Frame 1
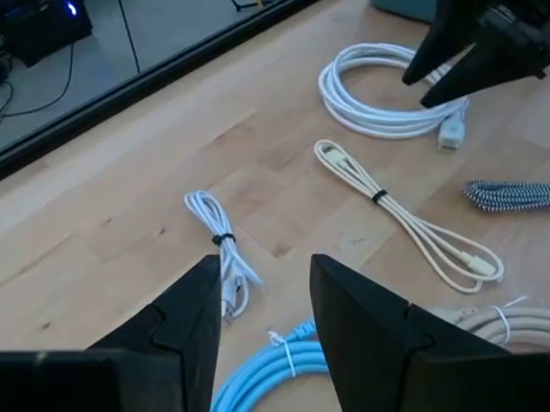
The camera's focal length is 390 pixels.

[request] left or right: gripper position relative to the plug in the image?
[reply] left
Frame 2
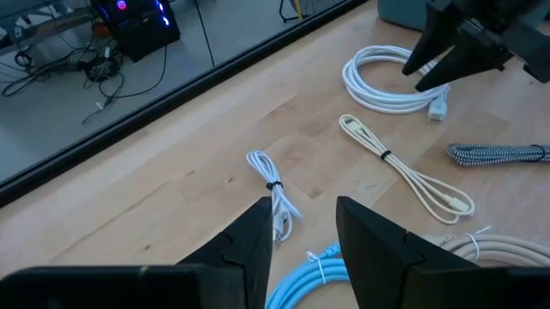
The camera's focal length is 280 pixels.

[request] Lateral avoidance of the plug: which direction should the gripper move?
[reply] left
